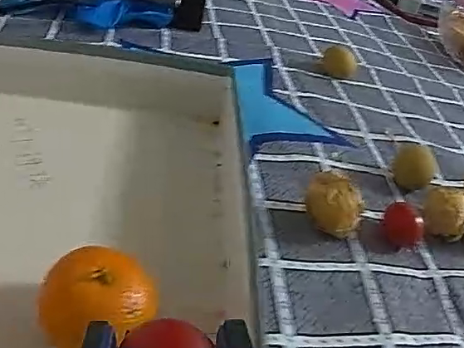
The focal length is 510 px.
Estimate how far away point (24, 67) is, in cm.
27.4
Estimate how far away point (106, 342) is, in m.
0.109
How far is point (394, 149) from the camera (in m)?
0.301
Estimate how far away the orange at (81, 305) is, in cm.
15.8
